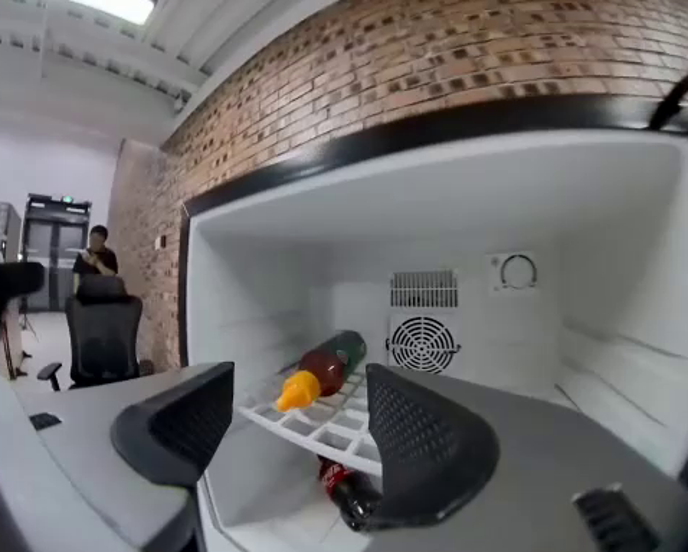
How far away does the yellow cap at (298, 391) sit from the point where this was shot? 18.7 centimetres
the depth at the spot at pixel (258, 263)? 25.3 centimetres
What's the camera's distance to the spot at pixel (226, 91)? 95.8 centimetres
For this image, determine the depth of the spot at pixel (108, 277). 89.1 centimetres
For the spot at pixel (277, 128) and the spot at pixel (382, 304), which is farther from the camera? the spot at pixel (277, 128)
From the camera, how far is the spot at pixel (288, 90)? 73.6 centimetres
